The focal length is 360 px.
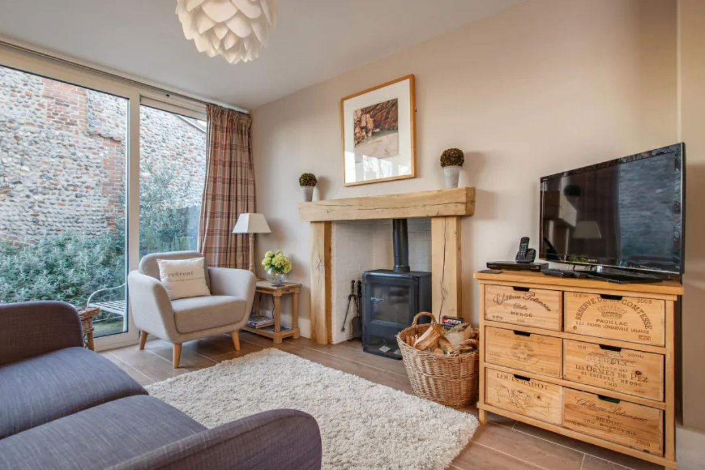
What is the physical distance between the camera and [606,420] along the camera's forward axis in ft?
5.06

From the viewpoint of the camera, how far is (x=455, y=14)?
95.5 inches

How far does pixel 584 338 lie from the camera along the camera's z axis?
1605 mm

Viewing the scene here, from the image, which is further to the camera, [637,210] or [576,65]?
[576,65]

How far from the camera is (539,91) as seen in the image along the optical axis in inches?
89.0

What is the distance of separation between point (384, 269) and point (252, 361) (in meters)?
1.36

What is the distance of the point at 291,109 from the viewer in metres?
3.73

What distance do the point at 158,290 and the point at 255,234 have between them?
1.61 meters

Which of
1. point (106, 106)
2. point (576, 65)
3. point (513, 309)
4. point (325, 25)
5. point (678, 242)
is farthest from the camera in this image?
point (106, 106)

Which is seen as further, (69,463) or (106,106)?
(106,106)

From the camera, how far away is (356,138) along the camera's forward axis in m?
3.14

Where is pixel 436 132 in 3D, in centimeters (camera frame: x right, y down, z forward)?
(63, -77, 270)

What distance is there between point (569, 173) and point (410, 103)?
4.37ft

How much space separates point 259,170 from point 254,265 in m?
1.08

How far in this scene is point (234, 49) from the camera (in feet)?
5.14

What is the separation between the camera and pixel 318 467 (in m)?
0.64

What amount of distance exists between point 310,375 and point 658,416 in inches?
72.3

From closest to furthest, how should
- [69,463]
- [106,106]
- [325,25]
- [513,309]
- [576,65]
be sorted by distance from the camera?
[69,463]
[513,309]
[576,65]
[325,25]
[106,106]

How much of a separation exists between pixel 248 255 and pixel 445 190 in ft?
8.01

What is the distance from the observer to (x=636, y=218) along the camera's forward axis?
1.55 metres

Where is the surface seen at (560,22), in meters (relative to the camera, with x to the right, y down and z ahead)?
(1.26, -1.29, 2.19)

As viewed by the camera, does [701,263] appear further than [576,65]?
No

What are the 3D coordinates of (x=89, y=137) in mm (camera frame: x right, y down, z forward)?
(-2268, -844, 3111)
